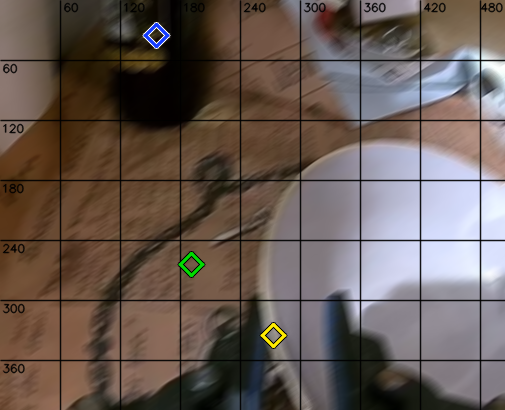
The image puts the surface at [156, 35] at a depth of 21.7 cm.
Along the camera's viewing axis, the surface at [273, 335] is 9.8 cm out.
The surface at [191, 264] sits 18.0 cm from the camera.
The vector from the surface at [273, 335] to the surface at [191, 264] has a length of 8.9 cm.
